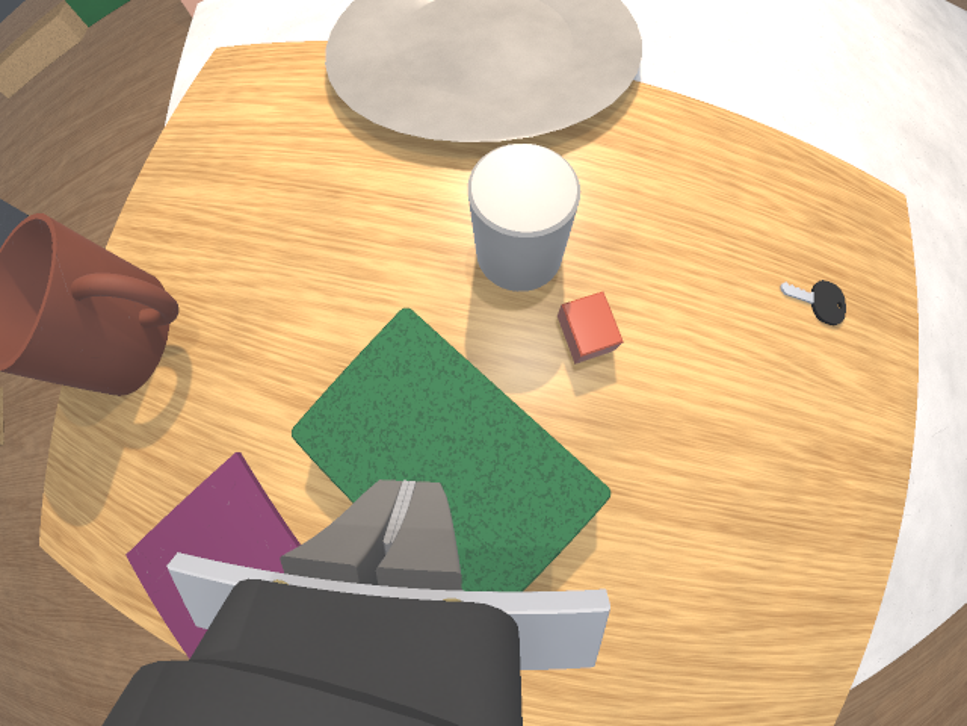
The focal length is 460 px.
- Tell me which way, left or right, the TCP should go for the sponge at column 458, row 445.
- Going by the photo, right.
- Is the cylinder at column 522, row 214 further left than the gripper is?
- No
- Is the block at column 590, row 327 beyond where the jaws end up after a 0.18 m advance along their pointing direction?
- No
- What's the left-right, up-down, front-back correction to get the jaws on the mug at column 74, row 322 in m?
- Go 0.164 m left, 0.047 m up and 0.032 m forward.
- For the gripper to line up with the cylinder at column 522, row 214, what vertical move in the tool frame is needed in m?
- 0.078 m up.
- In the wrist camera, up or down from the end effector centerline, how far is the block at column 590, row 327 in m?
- Jog 0.032 m up.
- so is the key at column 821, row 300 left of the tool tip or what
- No
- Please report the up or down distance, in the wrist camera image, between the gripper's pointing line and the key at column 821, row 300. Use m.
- Around 0.046 m up, I think.
